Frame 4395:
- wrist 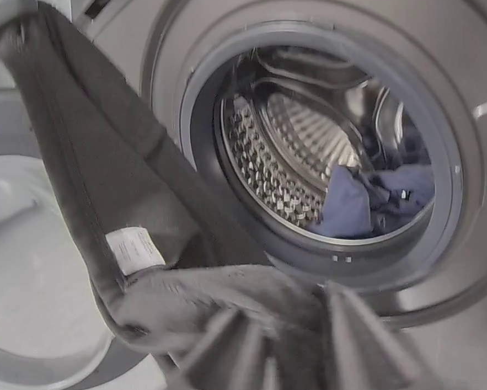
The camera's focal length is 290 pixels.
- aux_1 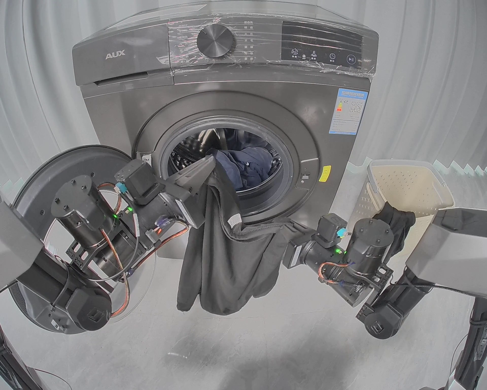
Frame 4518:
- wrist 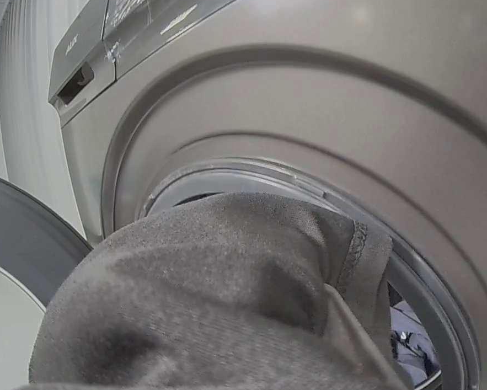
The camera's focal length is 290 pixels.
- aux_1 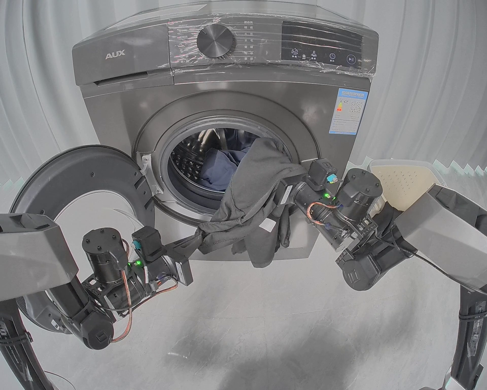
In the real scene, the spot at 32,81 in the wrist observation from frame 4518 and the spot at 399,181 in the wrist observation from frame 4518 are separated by 276.2 cm, point to point.
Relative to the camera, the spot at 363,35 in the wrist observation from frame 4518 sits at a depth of 10.6 cm.
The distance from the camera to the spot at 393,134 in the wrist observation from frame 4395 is 46.0 cm.
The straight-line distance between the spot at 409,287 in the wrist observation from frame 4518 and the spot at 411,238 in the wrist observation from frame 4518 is 2.7 cm.
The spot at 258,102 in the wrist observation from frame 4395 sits 61.4 cm from the camera.
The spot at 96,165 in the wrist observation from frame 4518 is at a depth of 31.1 cm.
